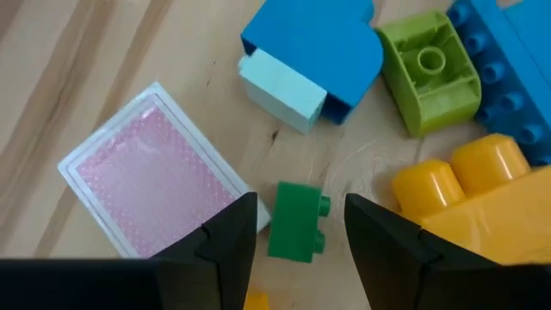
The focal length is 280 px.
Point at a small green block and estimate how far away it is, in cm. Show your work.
Position in the image: (297, 220)
Edges: (293, 260), (305, 184)
Apparent size = sqrt((305 - 293)^2 + (260 - 184)^2) = 77 px
True size: about 3.2 cm
Depth = focal length * true size / apparent size = 280 * 3.2 / 77 = 11.6 cm
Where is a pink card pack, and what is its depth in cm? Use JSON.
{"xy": [159, 180], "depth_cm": 13.3}
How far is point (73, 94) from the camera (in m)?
0.162
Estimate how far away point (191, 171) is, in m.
0.133
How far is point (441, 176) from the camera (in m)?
0.122
